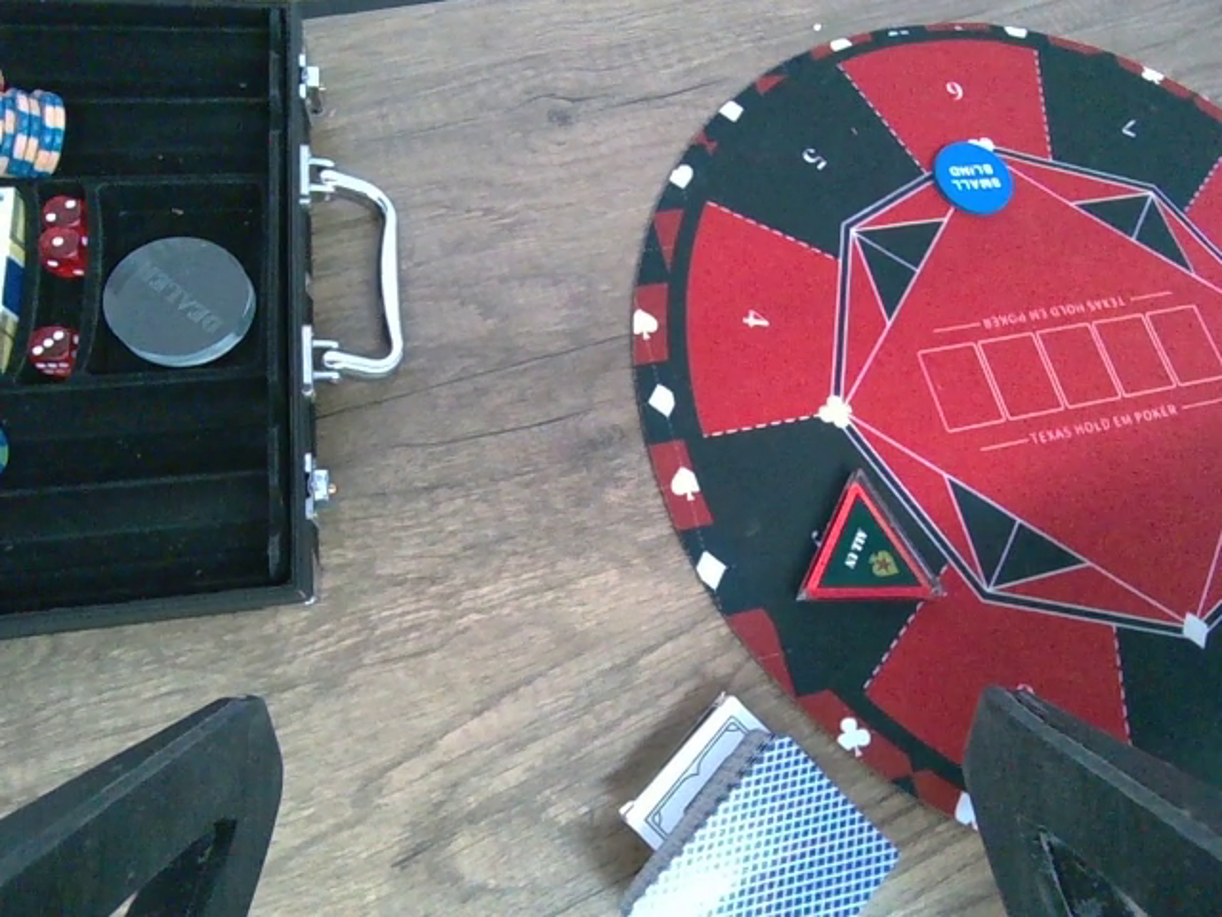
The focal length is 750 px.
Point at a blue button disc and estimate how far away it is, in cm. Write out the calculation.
Pixel: (974, 176)
Opposite edges: (943, 148), (1003, 207)
Span in pixels = sqrt((1003 - 943)^2 + (207 - 148)^2) = 84 px
Physical span ≈ 4.9 cm
Distance from the camera = focal length * physical span / span in pixels = 750 * 4.9 / 84 = 43.8 cm
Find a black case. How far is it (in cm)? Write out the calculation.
Pixel: (163, 491)
Opposite edges: (21, 319), (312, 319)
Span in pixels = 312 - 21 = 291 px
Physical span ≈ 12.1 cm
Distance from the camera = focal length * physical span / span in pixels = 750 * 12.1 / 291 = 31.2 cm
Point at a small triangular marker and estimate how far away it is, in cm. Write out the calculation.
Pixel: (867, 558)
Opposite edges: (867, 480), (869, 598)
Span in pixels = sqrt((869 - 867)^2 + (598 - 480)^2) = 118 px
Physical span ≈ 5.6 cm
Distance from the camera = focal length * physical span / span in pixels = 750 * 5.6 / 118 = 35.6 cm
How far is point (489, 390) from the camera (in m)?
0.353
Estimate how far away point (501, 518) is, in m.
0.335
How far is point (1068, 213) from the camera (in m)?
0.437
